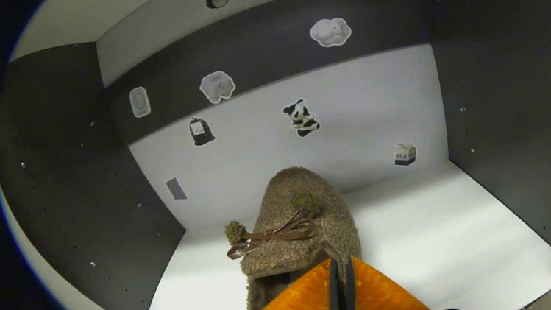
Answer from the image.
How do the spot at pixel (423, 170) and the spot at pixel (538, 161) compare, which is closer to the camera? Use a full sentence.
Of the two, the spot at pixel (423, 170) and the spot at pixel (538, 161), the one nearest the camera is the spot at pixel (538, 161).

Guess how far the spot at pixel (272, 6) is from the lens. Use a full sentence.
Relative to the camera, the spot at pixel (272, 6) sits at a depth of 246 millimetres.

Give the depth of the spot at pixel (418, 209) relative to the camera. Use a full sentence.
Looking through the camera, the spot at pixel (418, 209) is about 258 millimetres away.

